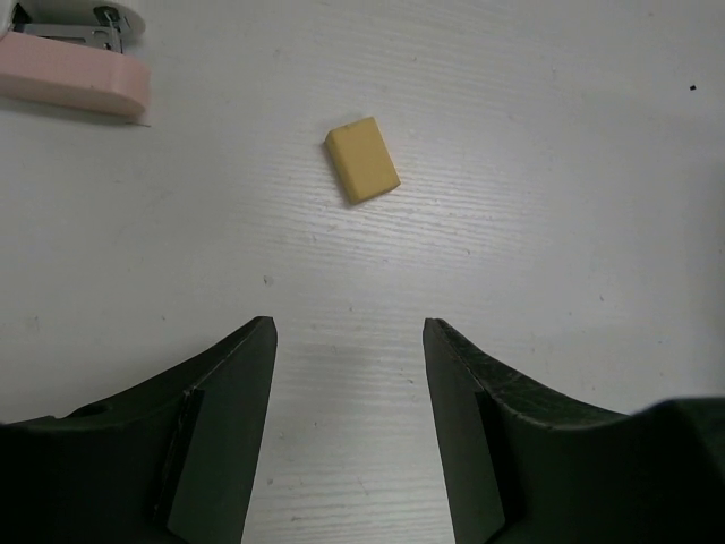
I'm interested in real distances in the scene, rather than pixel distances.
Euclidean the point at (375, 120)–the point at (248, 447): 15.2 centimetres.
viewer distance to the point at (315, 432): 19.2 centimetres.
range to the point at (238, 71): 19.1 centimetres.
the point at (526, 228) distance from lens: 22.3 centimetres.
